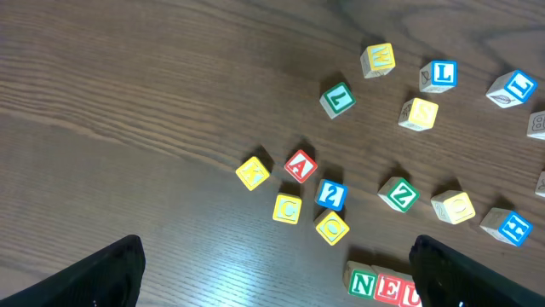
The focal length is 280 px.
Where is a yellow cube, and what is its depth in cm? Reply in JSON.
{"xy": [252, 173], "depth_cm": 32.7}
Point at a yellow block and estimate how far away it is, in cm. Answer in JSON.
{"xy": [286, 212], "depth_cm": 32.4}
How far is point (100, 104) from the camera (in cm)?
36.7
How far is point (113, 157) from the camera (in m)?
0.363
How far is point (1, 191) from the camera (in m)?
0.364
